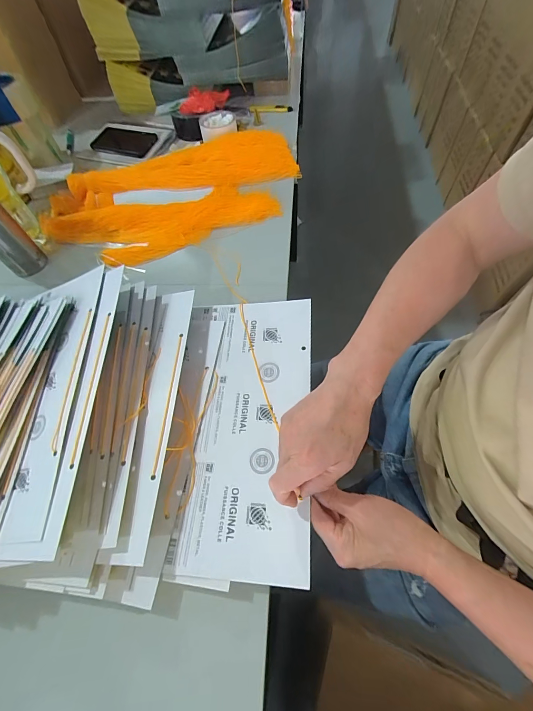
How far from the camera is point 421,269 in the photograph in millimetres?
321

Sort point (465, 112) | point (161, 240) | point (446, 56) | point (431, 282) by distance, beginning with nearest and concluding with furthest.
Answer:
point (431, 282) → point (161, 240) → point (465, 112) → point (446, 56)

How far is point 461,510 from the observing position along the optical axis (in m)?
0.323

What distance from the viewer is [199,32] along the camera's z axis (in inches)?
28.98

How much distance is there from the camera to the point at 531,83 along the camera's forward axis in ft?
3.468

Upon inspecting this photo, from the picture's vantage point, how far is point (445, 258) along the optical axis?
0.310 m

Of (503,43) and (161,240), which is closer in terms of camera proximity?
(161,240)

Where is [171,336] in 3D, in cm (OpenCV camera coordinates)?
(-12.8, -2.5, 41.2)

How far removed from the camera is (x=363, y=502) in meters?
0.301

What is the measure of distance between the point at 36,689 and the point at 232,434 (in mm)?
284

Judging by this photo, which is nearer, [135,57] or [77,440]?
[77,440]

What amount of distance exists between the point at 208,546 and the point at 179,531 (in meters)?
0.035

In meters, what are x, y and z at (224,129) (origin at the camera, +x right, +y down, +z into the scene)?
(-0.095, -0.508, 0.686)

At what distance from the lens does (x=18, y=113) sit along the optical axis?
0.640 metres

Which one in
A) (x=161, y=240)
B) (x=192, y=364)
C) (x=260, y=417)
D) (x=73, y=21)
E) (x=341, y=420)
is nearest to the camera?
(x=341, y=420)

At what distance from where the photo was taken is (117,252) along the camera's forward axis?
55.7 centimetres

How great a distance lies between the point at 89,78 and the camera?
2.812ft

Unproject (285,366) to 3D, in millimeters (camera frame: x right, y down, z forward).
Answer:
(25, 14, 400)

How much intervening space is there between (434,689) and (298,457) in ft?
2.117

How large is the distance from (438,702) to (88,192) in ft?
3.762

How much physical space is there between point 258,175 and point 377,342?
51.0 cm

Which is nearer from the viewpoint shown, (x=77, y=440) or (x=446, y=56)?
(x=77, y=440)

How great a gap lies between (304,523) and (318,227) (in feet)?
5.467
